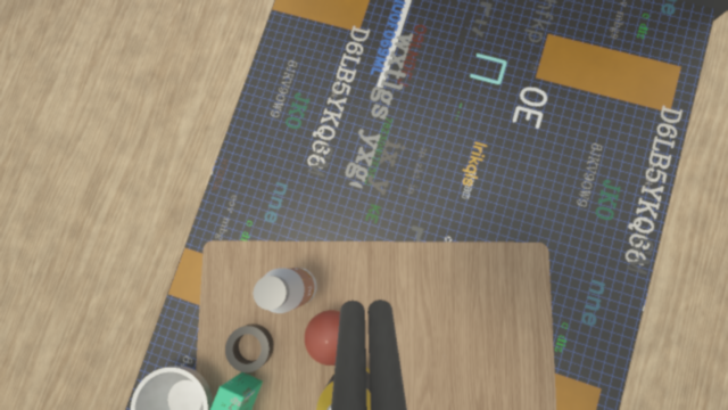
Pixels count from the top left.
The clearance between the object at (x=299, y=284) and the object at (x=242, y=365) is 0.038 meters.
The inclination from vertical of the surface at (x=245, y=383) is 0°.
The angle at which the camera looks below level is 81°.
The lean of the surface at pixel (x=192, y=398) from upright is 90°.
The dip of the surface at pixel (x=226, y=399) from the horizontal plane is 0°.
